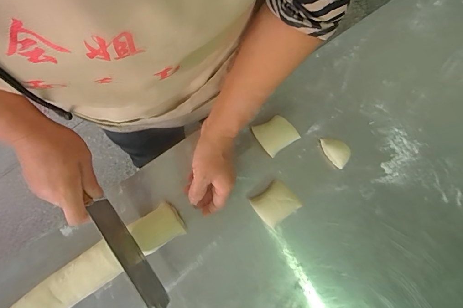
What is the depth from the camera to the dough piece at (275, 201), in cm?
52.0
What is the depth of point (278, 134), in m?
0.525
